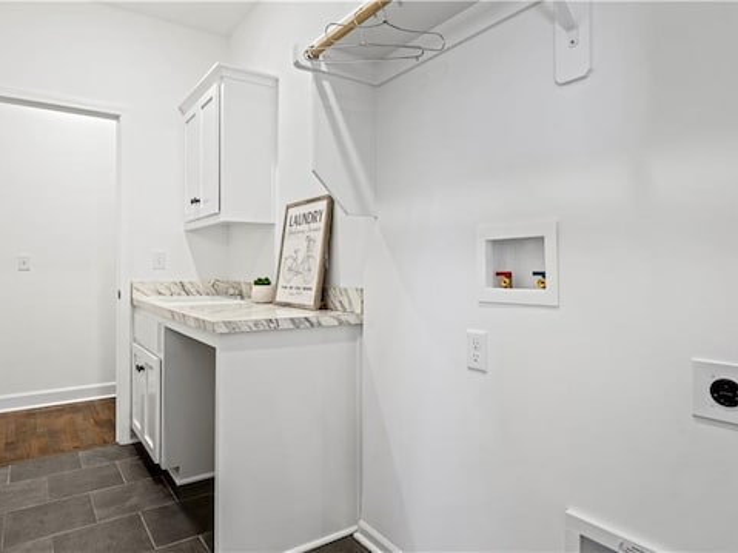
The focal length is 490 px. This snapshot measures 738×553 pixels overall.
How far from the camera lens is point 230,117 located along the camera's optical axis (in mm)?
2419

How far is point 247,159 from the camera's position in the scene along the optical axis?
2.49 m

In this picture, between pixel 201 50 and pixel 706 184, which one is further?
pixel 201 50

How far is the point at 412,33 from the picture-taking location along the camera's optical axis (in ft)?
5.04

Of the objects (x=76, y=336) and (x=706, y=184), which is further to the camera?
(x=76, y=336)

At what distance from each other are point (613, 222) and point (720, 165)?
0.71 feet

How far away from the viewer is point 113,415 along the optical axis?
339 cm

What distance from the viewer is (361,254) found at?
1.92 meters

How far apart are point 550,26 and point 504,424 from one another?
1.02 metres

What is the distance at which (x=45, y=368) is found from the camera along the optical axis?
3630 millimetres

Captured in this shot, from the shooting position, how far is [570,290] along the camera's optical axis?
46.9 inches

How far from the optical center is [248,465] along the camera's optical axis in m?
1.63

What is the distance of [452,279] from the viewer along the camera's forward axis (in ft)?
4.93

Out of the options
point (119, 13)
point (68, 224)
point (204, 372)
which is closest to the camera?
point (204, 372)

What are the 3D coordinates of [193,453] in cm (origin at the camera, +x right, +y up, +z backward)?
(-83, -83, -226)

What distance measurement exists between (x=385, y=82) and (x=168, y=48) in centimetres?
199

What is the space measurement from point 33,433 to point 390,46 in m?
3.10

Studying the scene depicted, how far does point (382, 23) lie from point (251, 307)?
52.6 inches

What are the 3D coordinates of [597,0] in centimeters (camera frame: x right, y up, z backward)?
(51, 62, -113)

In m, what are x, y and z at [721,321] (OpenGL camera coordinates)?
(0.65, -0.08, -0.94)

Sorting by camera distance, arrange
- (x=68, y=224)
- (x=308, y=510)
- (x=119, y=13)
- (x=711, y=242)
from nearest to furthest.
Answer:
(x=711, y=242), (x=308, y=510), (x=119, y=13), (x=68, y=224)

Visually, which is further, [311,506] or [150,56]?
[150,56]

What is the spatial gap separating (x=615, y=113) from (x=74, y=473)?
107 inches
